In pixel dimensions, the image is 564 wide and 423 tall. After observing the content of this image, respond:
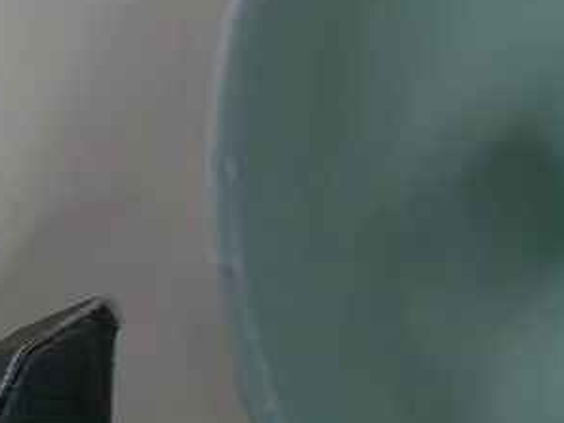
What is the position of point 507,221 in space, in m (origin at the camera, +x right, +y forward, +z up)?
(0.034, 0.113, -0.002)

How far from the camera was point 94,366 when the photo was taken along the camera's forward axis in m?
0.090

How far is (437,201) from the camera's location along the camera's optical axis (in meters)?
0.108

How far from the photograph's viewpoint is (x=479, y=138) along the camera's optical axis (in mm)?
111

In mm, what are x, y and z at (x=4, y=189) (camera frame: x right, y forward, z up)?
(-47, 127, 4)

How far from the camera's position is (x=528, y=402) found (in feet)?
0.334

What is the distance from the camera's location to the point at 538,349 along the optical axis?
0.108 m

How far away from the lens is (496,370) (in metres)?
0.104

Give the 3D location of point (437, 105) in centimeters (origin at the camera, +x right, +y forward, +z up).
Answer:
(2.2, 10.7, 1.5)

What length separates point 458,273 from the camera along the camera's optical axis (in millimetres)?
108

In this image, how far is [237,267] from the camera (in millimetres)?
80

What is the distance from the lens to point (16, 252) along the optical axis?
12.6cm
